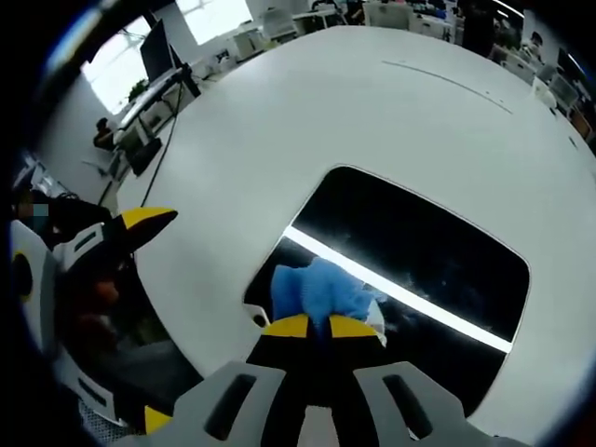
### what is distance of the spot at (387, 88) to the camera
23.9 centimetres

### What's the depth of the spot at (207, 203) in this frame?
21.0 centimetres

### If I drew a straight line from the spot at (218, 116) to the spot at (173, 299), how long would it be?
32.3 centimetres

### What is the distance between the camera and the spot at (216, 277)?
16.8 centimetres

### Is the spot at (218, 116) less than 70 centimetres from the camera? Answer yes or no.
yes

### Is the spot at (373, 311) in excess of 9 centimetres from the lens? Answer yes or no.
yes

